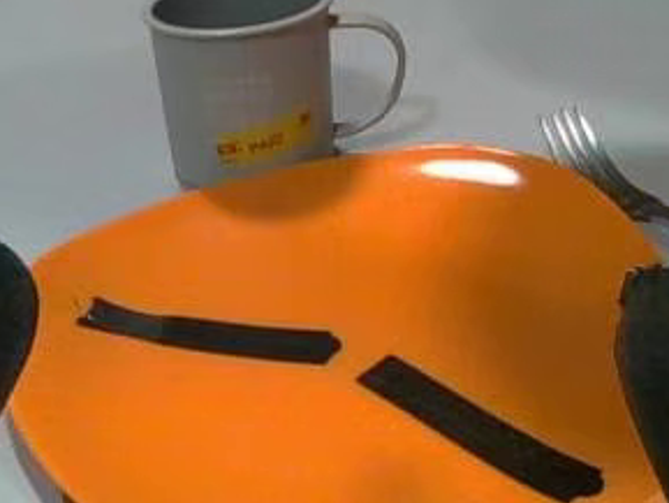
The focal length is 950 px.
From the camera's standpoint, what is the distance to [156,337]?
1.066 feet

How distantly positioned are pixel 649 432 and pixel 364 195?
0.964ft

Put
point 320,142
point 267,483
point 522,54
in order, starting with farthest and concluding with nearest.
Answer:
point 522,54
point 320,142
point 267,483

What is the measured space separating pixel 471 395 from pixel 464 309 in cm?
4.3

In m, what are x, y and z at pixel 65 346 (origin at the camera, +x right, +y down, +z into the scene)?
(-0.090, 0.032, 0.312)

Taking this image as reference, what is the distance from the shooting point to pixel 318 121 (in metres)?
0.40

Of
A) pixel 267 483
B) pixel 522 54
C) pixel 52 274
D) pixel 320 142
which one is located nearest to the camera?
pixel 267 483

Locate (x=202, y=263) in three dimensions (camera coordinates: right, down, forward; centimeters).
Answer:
(-5.1, 0.4, 36.0)

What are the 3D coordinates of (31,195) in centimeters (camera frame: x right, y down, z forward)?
(-14.0, -2.5, 42.4)

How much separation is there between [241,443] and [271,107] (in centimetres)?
14.9

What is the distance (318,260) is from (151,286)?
0.06 meters

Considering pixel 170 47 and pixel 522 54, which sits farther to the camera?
pixel 522 54

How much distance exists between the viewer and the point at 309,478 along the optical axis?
0.894 ft

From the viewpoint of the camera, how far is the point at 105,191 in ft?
1.38

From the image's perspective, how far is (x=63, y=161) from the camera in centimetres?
45.0

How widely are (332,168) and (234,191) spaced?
4.3cm

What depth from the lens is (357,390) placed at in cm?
30.4

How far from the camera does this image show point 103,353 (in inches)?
12.35

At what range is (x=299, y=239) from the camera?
1.222ft

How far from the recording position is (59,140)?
467mm

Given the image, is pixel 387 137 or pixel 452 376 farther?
pixel 387 137

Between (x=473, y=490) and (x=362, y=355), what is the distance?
0.220 ft

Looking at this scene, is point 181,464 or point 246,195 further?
point 246,195
